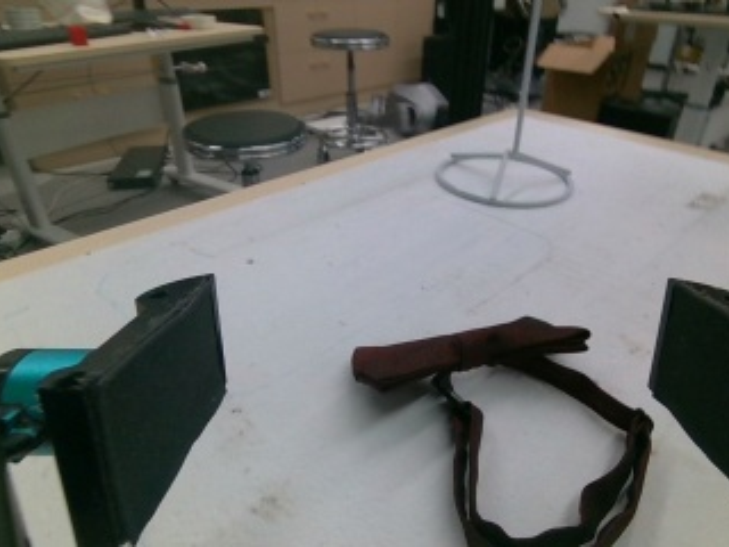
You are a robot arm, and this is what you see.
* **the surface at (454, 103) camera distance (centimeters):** 237.7
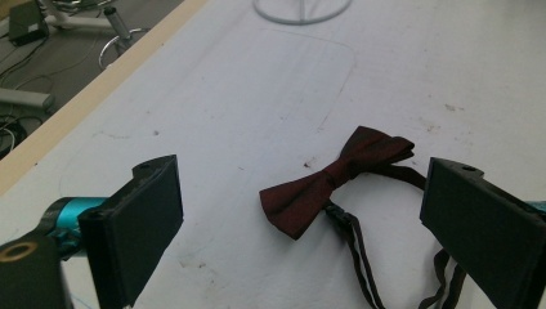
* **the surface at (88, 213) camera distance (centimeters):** 6.1
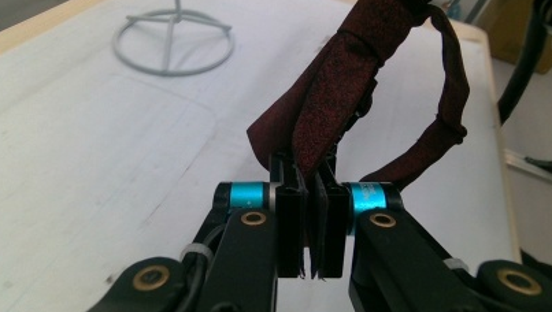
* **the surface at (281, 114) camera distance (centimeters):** 9.4
